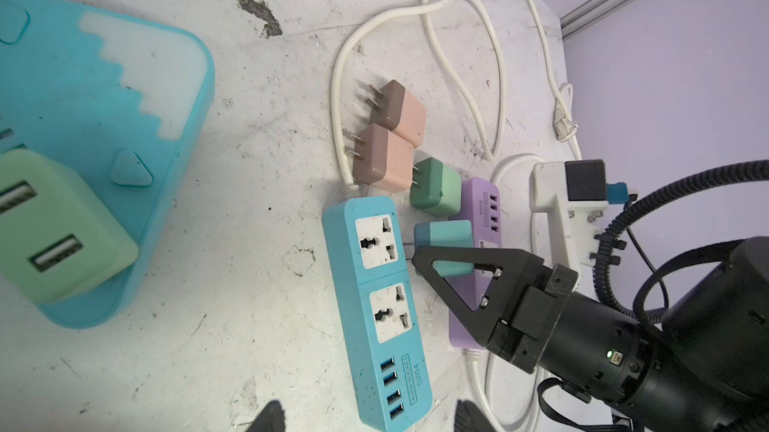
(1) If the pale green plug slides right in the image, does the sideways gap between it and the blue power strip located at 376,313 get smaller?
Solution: yes
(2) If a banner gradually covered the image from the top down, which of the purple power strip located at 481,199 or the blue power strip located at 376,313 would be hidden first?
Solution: the purple power strip
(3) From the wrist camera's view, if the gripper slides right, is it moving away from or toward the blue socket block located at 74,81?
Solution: away from
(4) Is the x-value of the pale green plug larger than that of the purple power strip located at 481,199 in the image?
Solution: no
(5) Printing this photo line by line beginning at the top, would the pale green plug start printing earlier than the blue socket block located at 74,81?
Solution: no
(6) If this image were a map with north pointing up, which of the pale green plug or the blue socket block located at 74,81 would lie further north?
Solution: the blue socket block
